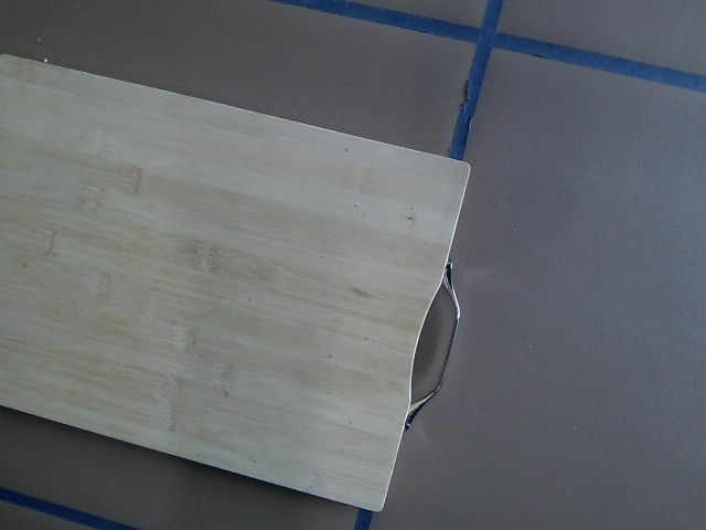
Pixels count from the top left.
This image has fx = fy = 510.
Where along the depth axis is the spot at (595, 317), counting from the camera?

34.5 centimetres

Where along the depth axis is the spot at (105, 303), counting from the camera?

35.5 centimetres

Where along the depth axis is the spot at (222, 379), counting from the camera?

35.2 centimetres

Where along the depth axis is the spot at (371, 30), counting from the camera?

34.8 centimetres

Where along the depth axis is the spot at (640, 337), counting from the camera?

34.3 centimetres

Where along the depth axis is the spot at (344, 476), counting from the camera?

34.9 centimetres

